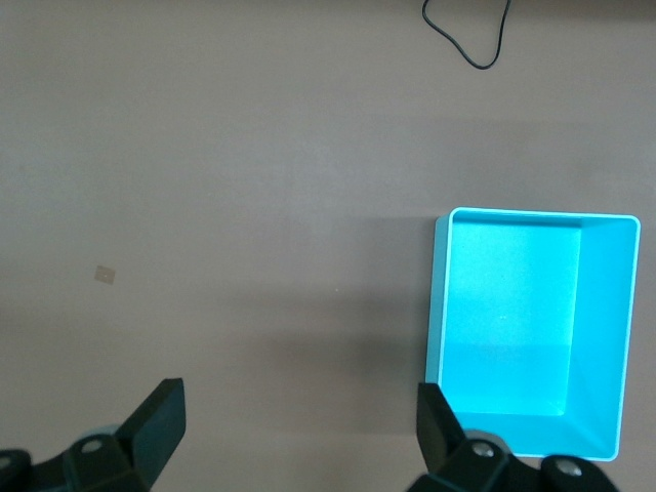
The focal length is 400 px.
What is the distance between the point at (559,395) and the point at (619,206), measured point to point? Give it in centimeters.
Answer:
30.1 cm
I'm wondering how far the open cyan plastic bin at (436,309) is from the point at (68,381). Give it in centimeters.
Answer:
57.0 cm
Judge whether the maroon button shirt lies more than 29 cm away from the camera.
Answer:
I don't see any maroon button shirt in this image.
